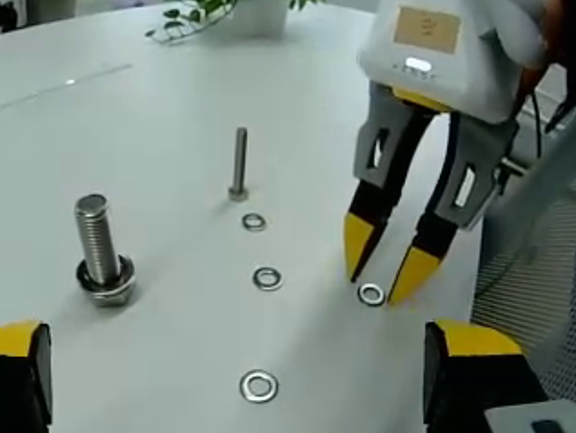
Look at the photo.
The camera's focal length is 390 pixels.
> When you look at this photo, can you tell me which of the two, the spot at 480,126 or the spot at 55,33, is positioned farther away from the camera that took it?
The spot at 55,33.
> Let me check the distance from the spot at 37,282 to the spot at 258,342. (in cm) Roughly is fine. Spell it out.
Fourteen centimetres.
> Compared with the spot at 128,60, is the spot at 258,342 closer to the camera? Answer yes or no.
Yes.
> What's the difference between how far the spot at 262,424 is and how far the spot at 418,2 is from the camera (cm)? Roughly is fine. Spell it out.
Five centimetres.
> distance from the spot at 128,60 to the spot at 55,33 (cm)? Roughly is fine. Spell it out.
Forty-one centimetres.
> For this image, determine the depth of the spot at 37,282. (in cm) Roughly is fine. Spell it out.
Twenty-one centimetres.
